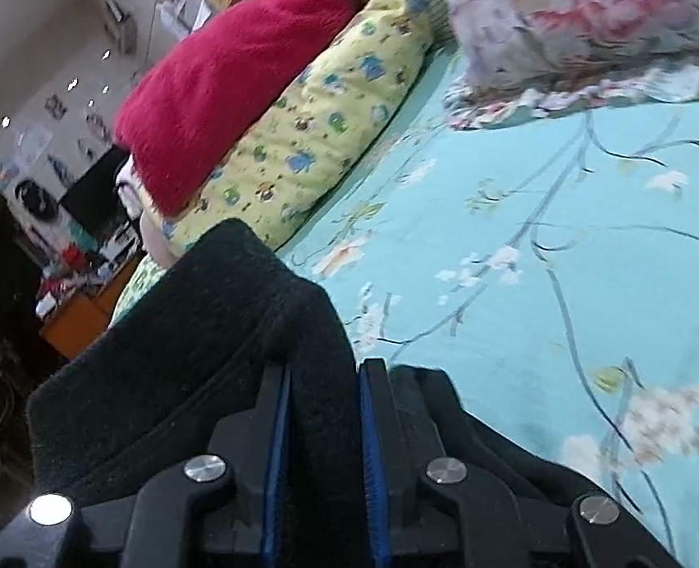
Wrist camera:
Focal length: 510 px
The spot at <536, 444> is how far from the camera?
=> 22.8 cm.
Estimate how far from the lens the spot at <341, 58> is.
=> 65.0 cm.
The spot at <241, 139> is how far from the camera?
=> 69.3 cm.
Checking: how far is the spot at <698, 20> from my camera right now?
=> 25.7 cm.
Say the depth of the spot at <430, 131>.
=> 58.8 cm.
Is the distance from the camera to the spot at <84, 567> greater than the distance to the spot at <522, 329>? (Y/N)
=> N.
